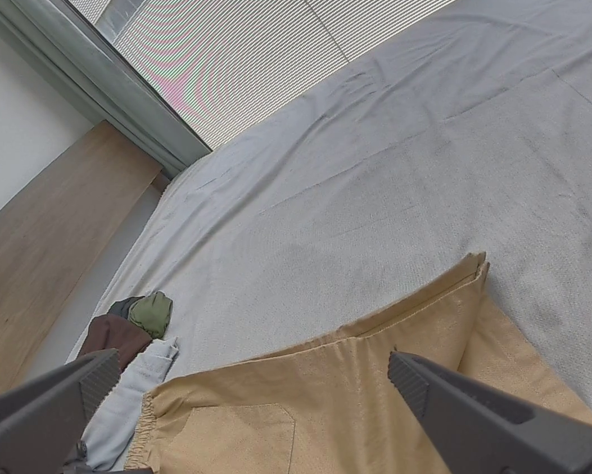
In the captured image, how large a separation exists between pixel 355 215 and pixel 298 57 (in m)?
0.935

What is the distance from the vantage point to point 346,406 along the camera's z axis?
248 millimetres

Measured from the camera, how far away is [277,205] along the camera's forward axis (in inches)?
22.82

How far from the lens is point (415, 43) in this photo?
2.260 feet

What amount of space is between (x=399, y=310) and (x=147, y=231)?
104.9 cm

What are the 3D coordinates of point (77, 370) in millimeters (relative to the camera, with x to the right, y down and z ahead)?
(-60, 40, 65)

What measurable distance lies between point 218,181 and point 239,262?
468mm

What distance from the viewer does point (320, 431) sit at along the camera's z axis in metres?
0.256

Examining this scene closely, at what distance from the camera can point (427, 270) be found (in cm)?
29.9

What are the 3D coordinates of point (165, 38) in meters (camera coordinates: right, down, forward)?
(-0.551, -0.863, 1.010)

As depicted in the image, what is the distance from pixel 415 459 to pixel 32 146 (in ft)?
4.856

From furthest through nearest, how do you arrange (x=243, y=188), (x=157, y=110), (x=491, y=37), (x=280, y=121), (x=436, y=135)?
(x=157, y=110)
(x=280, y=121)
(x=243, y=188)
(x=491, y=37)
(x=436, y=135)

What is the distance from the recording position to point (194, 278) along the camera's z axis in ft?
1.947

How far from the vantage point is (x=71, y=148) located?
3.270 feet

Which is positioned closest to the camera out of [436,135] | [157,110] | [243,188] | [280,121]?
[436,135]

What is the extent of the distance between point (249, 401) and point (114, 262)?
98.1cm

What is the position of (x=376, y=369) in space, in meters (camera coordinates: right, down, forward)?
(0.073, 0.117, 0.248)

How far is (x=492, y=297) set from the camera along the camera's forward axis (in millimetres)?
238

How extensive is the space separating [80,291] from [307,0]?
1.371 metres

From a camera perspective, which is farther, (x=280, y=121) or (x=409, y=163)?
(x=280, y=121)

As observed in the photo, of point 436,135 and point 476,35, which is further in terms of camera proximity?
point 476,35

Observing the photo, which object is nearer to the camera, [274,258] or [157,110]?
[274,258]

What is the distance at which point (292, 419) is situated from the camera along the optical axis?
0.884 feet
